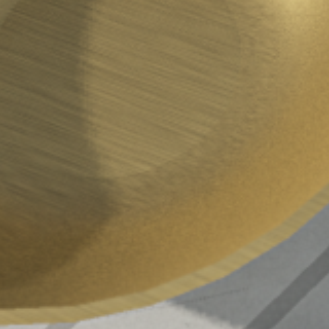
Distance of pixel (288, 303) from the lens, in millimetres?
188 millimetres
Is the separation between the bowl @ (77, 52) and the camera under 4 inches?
no
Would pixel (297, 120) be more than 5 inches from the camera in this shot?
yes
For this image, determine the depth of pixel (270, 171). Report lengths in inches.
7.3 inches
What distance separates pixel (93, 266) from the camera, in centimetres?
18.0 centimetres
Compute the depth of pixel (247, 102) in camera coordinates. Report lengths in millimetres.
207 millimetres
